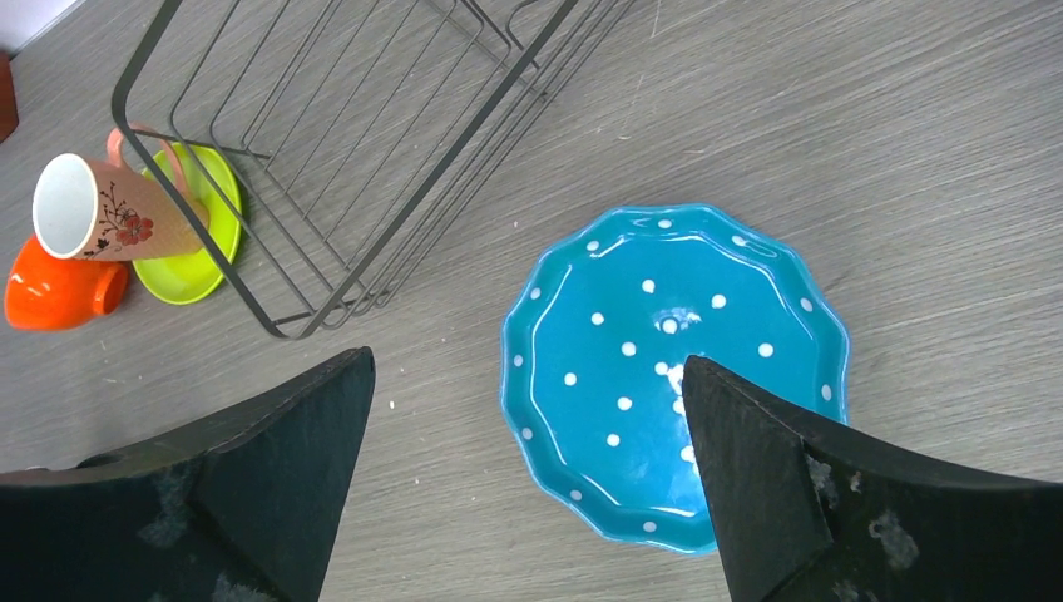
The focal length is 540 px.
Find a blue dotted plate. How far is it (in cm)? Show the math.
Position in the image: (611, 319)
Edge pixels: (540, 487), (787, 247)
Span in pixels = sqrt((787 - 540)^2 + (487 - 247)^2) = 344 px
Physical span ≈ 19.5 cm
Depth = focal length * physical span / span in pixels = 540 * 19.5 / 344 = 30.6 cm
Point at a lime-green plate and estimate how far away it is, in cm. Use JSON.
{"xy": [182, 279], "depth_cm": 51.0}
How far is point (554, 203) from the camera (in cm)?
38.1
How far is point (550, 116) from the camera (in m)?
0.383
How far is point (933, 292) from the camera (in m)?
0.298
